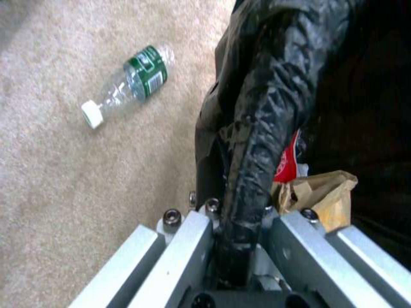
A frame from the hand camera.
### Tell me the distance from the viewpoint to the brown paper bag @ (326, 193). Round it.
0.22 m

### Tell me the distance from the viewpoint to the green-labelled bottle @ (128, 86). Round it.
0.36 m

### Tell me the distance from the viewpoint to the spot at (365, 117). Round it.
0.21 m

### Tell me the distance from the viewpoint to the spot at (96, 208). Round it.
0.32 m

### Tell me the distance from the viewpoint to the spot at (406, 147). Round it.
0.19 m

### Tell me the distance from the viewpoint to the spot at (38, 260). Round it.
0.28 m

